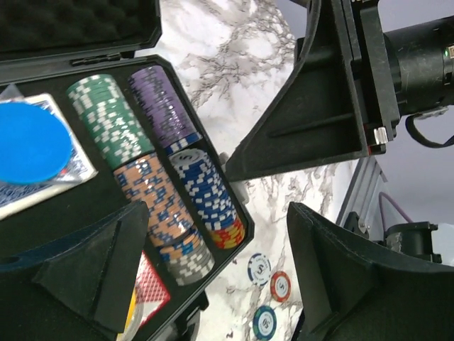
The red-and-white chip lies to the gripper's right.
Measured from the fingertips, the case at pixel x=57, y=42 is 18.5 centimeters away.
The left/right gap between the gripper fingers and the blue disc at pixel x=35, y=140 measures 10.8 centimeters to the left.
